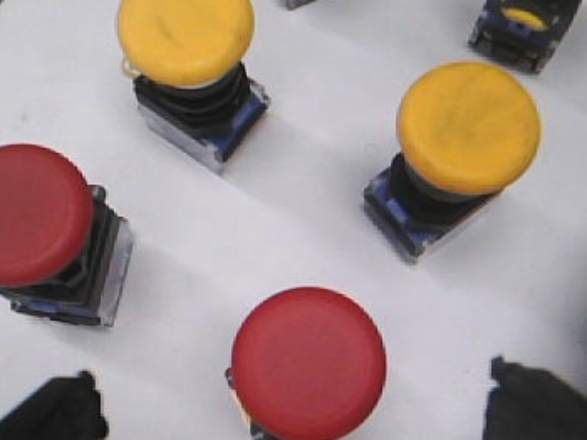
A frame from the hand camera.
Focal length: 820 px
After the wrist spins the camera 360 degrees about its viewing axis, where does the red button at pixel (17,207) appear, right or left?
left
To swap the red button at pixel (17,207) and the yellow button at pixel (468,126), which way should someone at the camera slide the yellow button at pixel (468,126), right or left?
left
